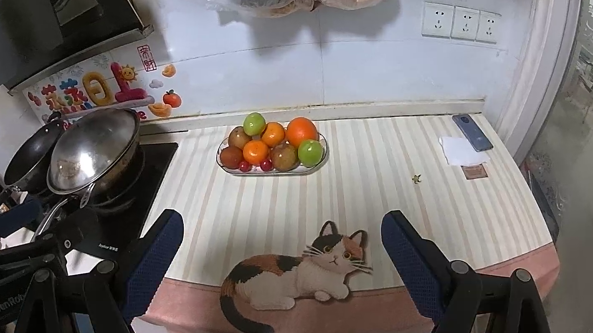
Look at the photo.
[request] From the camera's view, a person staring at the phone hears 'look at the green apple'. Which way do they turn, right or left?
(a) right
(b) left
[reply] (b) left
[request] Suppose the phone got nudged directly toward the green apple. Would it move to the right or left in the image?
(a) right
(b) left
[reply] (b) left
